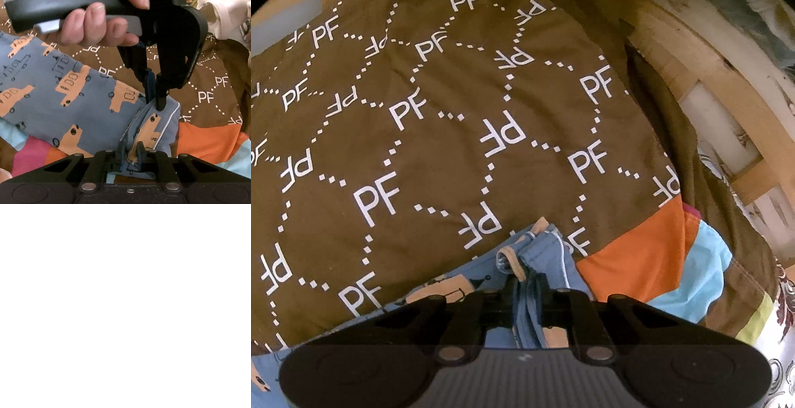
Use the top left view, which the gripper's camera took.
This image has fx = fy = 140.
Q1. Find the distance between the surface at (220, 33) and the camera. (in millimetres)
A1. Approximately 265 mm.

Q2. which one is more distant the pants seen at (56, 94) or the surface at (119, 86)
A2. The surface at (119, 86) is more distant.

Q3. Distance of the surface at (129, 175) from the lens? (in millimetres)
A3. It's about 133 mm away.

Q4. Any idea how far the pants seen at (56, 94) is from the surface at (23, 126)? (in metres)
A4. Straight line: 0.078 m.

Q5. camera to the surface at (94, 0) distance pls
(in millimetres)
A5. The camera is 79 mm from the surface at (94, 0).

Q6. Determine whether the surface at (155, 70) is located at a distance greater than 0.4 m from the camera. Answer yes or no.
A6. No

